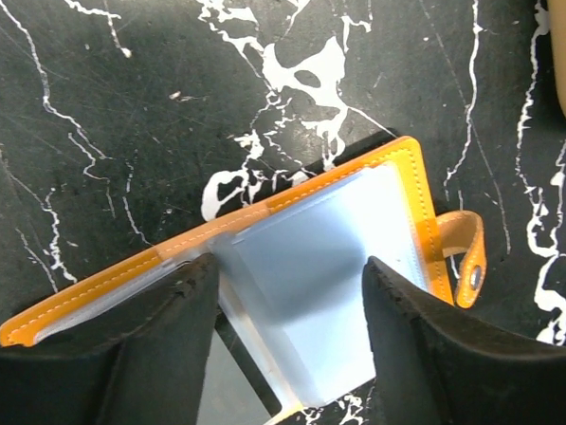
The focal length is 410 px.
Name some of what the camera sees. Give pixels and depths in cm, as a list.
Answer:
- card holder [337, 239]: 15.0 cm

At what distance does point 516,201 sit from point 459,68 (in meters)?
0.069

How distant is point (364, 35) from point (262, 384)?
0.458 ft

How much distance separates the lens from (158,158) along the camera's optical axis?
0.134 meters

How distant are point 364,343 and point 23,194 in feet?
0.452

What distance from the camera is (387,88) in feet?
0.471

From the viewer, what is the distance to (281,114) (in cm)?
13.8

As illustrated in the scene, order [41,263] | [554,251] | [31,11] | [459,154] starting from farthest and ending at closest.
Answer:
[554,251] → [459,154] → [41,263] → [31,11]

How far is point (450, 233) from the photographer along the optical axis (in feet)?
0.540

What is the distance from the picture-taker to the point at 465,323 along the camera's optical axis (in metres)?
0.084

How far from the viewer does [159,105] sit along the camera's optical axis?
128 millimetres

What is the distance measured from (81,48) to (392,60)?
9.8 cm

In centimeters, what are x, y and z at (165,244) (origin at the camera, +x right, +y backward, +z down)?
(-4.1, -14.4, 1.1)

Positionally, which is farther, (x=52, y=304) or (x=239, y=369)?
(x=239, y=369)

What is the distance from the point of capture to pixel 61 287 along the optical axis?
0.467 feet

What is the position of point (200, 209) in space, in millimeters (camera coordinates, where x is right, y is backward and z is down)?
(-29, -144, -1)

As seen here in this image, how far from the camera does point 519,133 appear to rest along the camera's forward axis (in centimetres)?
16.5

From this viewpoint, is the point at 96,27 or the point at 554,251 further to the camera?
the point at 554,251
